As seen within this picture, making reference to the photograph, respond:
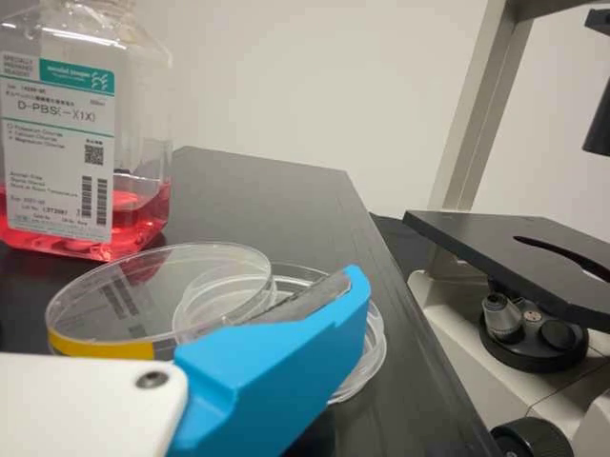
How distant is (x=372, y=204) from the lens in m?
1.147

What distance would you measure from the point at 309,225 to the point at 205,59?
2.736 feet

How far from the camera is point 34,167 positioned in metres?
0.219

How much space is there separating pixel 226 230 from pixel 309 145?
0.816 metres

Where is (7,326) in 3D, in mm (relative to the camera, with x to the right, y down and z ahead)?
(-124, 41, 174)

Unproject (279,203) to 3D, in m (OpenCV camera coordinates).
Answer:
(-0.026, -0.024, 0.412)

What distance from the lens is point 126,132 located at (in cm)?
21.8

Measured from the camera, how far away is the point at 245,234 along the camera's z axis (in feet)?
1.037

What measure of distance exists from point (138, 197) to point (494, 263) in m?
0.228

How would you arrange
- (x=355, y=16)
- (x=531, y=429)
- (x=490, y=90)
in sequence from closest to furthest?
(x=531, y=429), (x=490, y=90), (x=355, y=16)

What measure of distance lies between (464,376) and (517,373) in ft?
0.136

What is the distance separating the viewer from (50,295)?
200mm

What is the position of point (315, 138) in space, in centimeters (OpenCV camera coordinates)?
(2.4, -23.5, 109.2)

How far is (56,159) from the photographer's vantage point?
21.7cm

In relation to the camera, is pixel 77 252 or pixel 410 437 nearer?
pixel 410 437

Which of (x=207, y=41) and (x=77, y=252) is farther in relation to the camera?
(x=207, y=41)

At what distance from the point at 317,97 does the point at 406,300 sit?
0.889m

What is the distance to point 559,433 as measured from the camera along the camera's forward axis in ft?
0.871

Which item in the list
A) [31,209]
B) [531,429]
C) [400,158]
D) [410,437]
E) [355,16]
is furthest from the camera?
[400,158]

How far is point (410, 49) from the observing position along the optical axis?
101.7 cm

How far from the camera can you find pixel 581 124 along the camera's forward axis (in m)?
1.034

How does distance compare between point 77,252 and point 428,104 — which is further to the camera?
point 428,104

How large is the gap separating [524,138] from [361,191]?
16.64 inches
